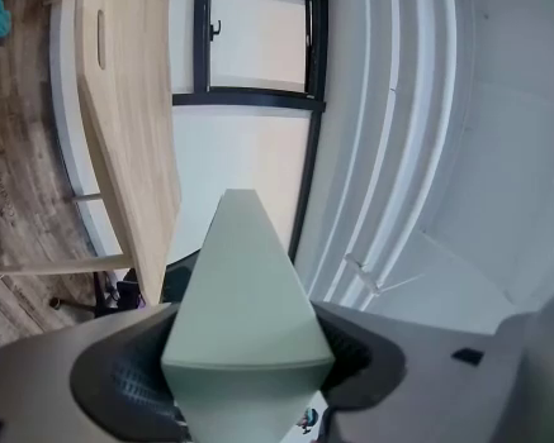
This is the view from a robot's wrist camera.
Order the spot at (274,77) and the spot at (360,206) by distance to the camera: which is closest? spot at (274,77)
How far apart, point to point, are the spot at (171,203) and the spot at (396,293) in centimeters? 250
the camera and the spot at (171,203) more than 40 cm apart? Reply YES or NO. YES
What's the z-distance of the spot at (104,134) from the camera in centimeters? 23
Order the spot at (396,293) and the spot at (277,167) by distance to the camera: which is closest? spot at (277,167)
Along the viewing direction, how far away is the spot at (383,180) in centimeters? 113
